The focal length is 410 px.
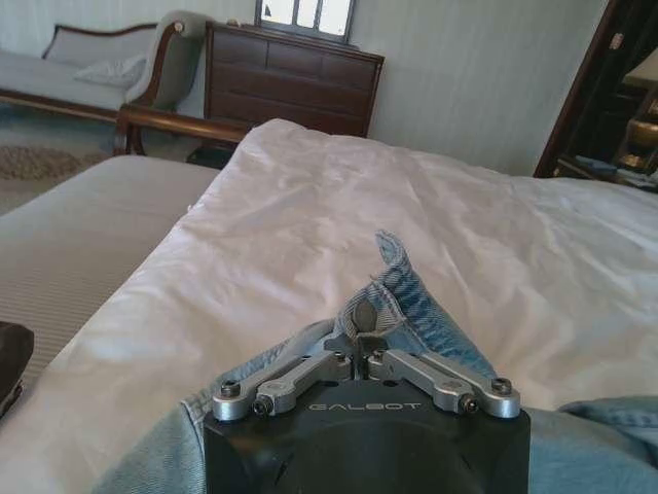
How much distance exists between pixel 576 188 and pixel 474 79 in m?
2.148

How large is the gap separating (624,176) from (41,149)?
3.272 metres

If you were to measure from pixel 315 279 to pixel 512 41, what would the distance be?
3.317 meters

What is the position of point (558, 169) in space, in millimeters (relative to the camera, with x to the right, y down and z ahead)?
(1303, -476, 2297)

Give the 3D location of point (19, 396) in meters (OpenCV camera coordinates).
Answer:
(-0.248, 0.115, 0.320)

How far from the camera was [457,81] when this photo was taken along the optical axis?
319.2 centimetres

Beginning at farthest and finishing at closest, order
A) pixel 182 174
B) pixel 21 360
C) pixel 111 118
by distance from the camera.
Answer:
1. pixel 111 118
2. pixel 182 174
3. pixel 21 360

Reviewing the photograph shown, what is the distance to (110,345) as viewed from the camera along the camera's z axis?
38.0cm

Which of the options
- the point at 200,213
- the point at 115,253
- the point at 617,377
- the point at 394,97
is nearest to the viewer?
the point at 617,377

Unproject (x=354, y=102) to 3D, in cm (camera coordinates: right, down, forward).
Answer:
(16.3, -103.7, 279.2)

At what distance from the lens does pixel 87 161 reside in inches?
95.83

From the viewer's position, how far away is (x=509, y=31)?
9.946 feet

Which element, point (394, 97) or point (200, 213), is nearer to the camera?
point (200, 213)

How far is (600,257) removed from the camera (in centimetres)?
88.4

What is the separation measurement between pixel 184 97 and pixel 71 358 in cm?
306.8

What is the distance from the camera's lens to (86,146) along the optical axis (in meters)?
2.628

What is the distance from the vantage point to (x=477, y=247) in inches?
31.06

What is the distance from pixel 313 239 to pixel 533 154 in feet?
11.145

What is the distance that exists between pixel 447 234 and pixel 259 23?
2.788 meters

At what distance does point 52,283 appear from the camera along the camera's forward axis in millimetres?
734

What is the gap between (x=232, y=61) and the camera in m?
2.664

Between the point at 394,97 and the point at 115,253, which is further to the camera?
the point at 394,97

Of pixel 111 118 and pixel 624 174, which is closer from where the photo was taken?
pixel 624 174
